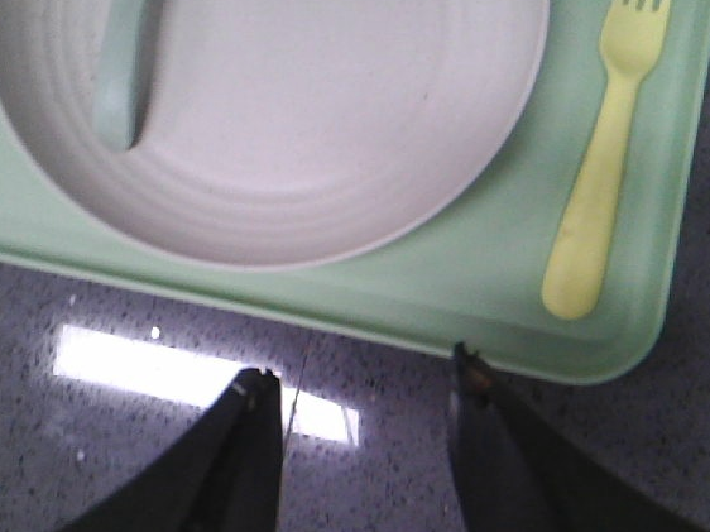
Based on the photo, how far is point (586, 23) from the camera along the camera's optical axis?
26.6cm

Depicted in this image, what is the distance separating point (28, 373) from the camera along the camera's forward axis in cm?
27.0

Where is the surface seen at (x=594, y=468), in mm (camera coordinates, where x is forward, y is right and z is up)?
(79, 29, -25)

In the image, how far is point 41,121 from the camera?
254 mm

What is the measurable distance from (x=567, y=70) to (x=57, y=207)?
22.8cm

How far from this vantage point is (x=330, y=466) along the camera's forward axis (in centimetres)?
26.3

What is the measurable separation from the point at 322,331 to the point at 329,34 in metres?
0.129

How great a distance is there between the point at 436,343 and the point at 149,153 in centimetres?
14.8

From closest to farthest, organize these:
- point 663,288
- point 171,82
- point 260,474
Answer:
1. point 260,474
2. point 663,288
3. point 171,82

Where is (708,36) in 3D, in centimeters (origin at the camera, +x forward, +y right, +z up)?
(25.6, 14.6, 9.5)

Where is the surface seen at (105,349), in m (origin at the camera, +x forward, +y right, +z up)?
(0.270, -0.107, -0.036)

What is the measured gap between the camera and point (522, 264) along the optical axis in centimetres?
26.2

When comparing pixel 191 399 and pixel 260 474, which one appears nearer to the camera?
pixel 260 474

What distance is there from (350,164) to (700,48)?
6.01 inches

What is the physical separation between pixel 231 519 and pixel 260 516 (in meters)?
0.018

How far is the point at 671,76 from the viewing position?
0.262 meters

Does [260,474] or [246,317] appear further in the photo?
[246,317]

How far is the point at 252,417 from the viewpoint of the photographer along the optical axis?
9.3cm

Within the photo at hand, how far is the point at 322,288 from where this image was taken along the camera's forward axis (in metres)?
0.264

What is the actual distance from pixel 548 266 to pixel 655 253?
0.140 feet

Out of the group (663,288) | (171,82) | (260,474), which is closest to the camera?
(260,474)

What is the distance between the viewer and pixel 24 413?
26.9cm
